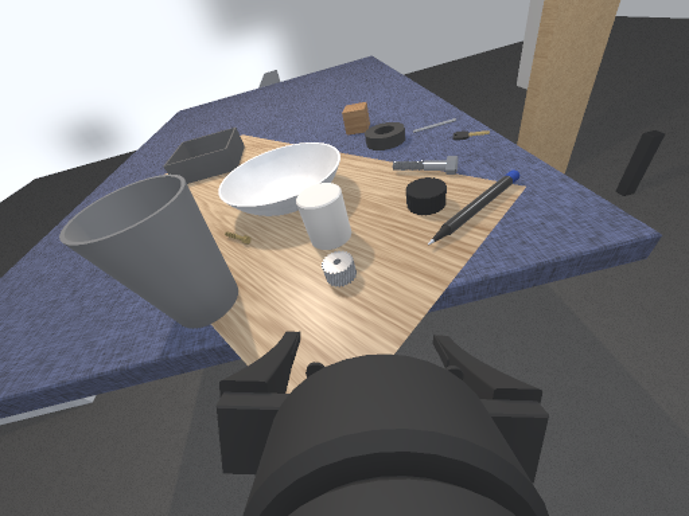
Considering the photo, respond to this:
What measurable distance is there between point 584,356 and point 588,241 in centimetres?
105.4

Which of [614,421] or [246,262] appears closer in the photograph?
[246,262]

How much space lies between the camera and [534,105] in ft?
4.82

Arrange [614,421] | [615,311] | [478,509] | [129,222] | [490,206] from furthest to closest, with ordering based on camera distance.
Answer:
[615,311]
[614,421]
[490,206]
[129,222]
[478,509]

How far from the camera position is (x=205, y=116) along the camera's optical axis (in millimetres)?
909

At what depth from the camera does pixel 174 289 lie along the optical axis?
0.22 m

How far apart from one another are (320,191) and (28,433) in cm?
185.8

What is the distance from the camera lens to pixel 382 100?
63.5 cm

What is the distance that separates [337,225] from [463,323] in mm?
1080

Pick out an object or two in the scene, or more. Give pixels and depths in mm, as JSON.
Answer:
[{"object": "marker", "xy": [475, 206], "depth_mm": 284}, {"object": "bolt", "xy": [244, 239], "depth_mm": 335}, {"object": "cup", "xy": [156, 249], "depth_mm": 196}, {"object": "gear", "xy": [339, 272], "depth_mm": 249}, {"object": "bowl", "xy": [279, 178], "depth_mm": 433}, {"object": "cap", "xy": [425, 196], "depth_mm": 297}]

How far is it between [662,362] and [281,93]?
150.3 centimetres

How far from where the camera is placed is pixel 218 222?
1.297 feet

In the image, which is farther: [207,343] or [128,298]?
[128,298]

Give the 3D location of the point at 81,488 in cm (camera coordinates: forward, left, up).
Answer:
(104.6, 95.1, -83.5)

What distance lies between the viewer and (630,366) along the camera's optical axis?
0.95 meters

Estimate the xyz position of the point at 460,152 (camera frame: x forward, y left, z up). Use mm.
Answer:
(392, -158, 143)

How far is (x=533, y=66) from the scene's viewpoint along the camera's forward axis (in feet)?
4.63

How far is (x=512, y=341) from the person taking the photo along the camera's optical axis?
1.09 metres
